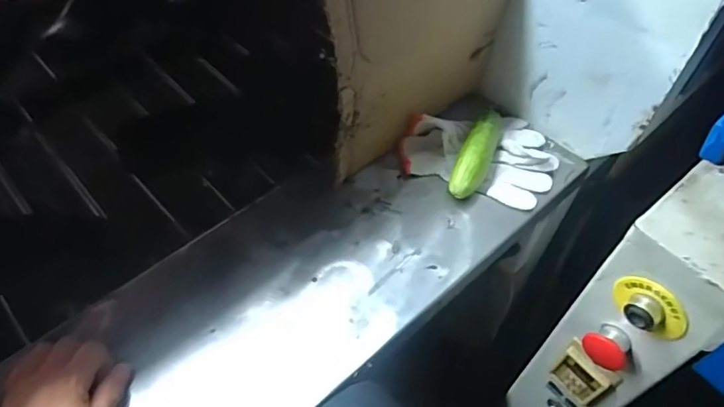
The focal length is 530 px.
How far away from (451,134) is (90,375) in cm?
46.0

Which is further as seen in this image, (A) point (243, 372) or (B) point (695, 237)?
(A) point (243, 372)

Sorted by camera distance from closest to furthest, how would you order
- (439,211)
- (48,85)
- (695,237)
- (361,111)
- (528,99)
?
(695,237), (361,111), (439,211), (528,99), (48,85)

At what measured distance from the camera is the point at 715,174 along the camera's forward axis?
43.1 cm

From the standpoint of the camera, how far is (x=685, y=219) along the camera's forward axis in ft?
1.323

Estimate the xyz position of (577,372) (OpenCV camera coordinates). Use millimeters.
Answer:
(218, 171, 536)

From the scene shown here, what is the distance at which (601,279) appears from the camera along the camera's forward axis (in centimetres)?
46.4

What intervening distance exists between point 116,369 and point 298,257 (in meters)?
0.201

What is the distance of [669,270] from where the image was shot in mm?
396

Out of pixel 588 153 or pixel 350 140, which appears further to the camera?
pixel 588 153

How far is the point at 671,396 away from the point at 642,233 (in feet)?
1.190

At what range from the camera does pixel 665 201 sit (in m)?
0.414

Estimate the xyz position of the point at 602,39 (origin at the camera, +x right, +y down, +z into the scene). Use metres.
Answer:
(0.256, -0.175, 0.564)

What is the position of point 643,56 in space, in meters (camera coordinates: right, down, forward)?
(0.288, -0.150, 0.541)

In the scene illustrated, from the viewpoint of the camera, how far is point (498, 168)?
2.149ft

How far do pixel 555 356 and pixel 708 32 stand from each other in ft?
1.146

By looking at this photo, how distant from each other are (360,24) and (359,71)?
0.046 m

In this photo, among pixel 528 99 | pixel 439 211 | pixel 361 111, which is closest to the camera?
pixel 361 111

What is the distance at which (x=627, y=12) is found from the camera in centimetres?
52.9

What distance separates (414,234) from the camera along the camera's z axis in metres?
0.595

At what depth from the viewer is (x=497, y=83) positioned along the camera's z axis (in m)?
0.709

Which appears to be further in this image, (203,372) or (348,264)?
(203,372)

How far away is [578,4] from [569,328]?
1.112 ft
